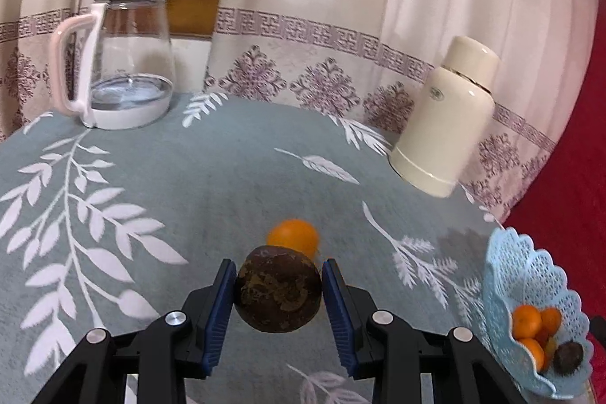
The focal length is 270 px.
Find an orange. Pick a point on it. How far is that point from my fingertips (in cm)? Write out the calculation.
Where the fingertips would meet: at (276, 270), depth ≈ 13.1 cm
Orange: at (295, 233), depth ≈ 19.6 cm
Forward = object depth - fingertip depth = 19.6 - 13.1 = 6.5 cm
Right of the fingertips ≈ 1.4 cm
Down from the fingertips ≈ -1.0 cm
Distance = √(forward² + right² + down²) = √(6.5² + 1.4² + (-1.0)²) = 6.7 cm
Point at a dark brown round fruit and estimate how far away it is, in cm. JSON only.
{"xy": [278, 285], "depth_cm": 10.7}
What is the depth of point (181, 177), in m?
0.260
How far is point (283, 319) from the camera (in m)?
0.107
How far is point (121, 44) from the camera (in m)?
0.273
